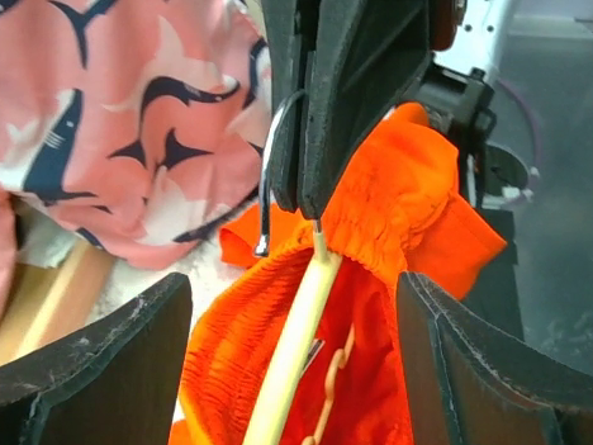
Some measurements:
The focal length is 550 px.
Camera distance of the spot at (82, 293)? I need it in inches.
That's 20.0 inches.

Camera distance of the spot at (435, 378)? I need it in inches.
That's 4.0 inches.

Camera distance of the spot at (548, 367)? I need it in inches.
That's 3.3 inches.

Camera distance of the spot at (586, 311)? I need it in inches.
That's 19.5 inches.

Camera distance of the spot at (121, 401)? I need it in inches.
That's 3.8 inches.

